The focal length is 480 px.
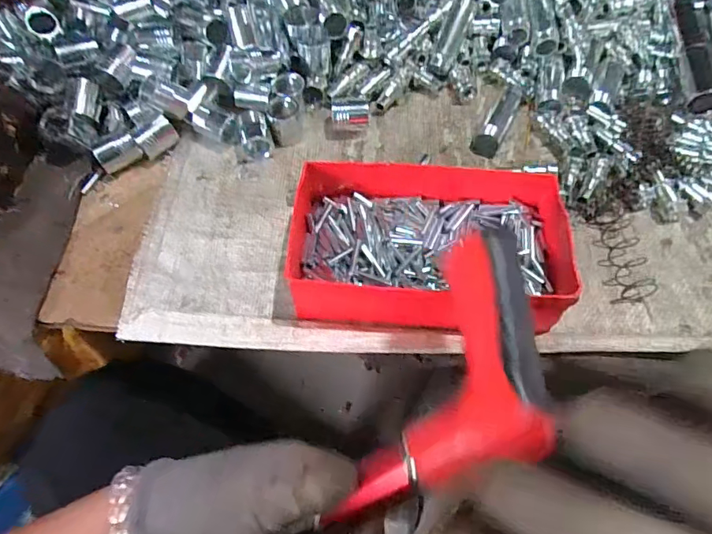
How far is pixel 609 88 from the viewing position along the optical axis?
44.7 centimetres

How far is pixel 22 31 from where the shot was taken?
437 mm

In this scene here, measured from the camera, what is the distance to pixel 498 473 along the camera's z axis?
136 mm

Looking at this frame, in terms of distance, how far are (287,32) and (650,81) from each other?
1.155 ft

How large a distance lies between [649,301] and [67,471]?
494mm

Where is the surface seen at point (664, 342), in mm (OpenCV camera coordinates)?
(219, 54, 332)

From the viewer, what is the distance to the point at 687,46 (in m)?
0.437

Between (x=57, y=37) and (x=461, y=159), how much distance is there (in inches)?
14.92

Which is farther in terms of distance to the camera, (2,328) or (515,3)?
(515,3)

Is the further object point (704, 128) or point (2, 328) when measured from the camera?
point (704, 128)

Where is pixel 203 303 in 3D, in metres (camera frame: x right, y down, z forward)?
(-0.116, 0.028, 0.363)

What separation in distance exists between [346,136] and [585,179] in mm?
214

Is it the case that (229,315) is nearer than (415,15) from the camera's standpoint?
Yes

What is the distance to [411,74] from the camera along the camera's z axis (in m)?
0.460

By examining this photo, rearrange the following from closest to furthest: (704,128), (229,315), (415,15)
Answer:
(229,315), (704,128), (415,15)

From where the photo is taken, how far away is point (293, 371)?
895 millimetres

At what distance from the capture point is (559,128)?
0.426 metres

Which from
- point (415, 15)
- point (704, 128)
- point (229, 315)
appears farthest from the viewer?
point (415, 15)

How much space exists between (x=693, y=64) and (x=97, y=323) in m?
0.563

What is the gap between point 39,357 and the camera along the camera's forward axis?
37.4cm

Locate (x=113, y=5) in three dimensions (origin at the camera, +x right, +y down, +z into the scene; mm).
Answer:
(-229, -246, 454)

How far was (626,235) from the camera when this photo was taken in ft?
1.261

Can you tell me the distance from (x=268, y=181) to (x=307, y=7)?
0.550 feet
